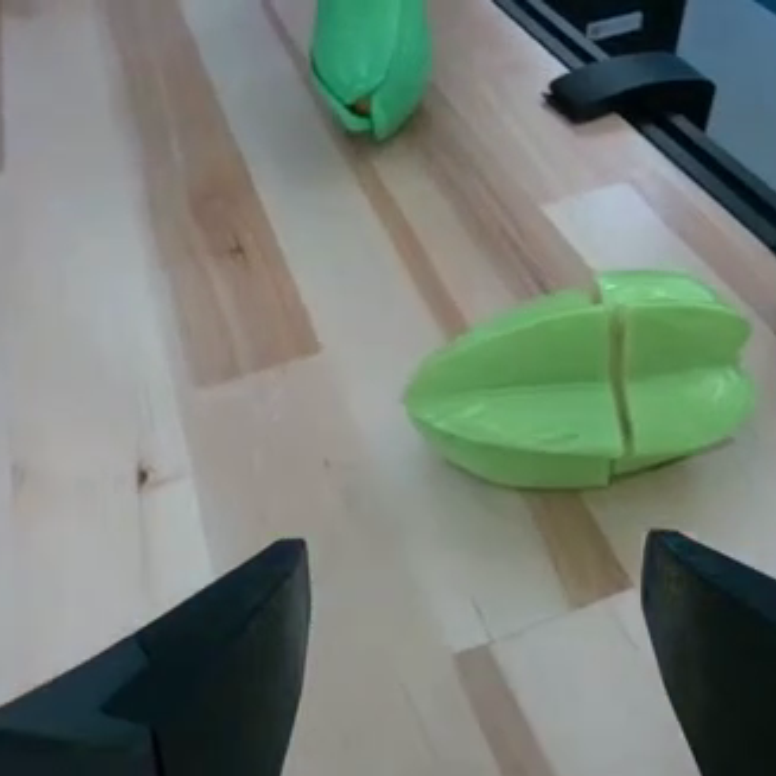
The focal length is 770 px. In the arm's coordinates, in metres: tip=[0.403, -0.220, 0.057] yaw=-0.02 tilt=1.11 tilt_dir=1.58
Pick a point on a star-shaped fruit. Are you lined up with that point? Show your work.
Star-shaped fruit: pixel (584, 392)
Spot straight below the gripper: (470, 746)
Gap right in the image ~ 0.030 m
Gap up in the image ~ 0.064 m
Image right, in the arm's axes = (cos(yaw), sin(yaw)) = (cos(-0.02), sin(-0.02)) = (1.000, -0.020)
Image up, in the arm's axes = (-sin(yaw), cos(yaw)) = (0.020, 1.000)
Move = gap right * image right + gap up * image up = 0.030 * (1.000, -0.020) + 0.064 * (0.020, 1.000) = (0.031, 0.063) m
Goal = tip + move = (0.403, -0.220) + (0.031, 0.063) = (0.434, -0.157) m
Length of the move = sqrt(0.031**2 + 0.063**2) = 0.070 m
Lined up (within 0.02 m)? 0.070 >= 0.02, so no
